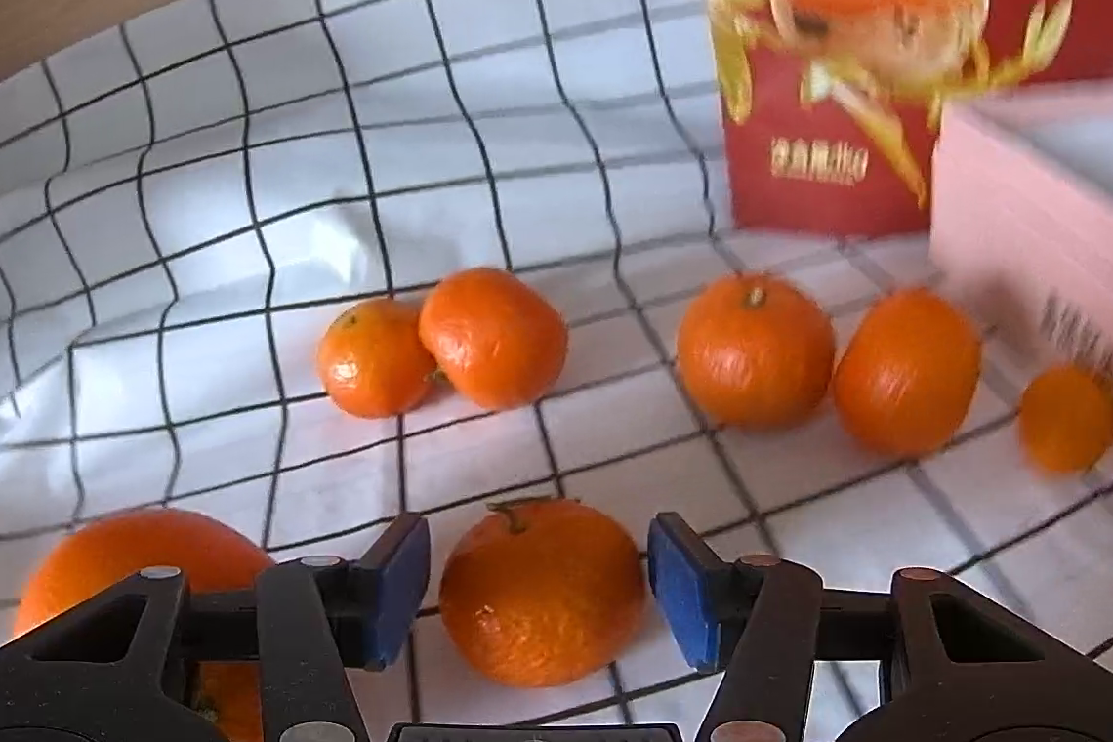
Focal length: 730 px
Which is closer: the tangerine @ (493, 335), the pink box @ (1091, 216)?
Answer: the pink box
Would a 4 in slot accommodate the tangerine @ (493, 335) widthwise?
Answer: yes
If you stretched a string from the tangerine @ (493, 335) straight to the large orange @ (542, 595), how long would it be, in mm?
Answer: approximately 96 mm
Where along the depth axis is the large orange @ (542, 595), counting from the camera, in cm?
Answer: approximately 14.6 cm
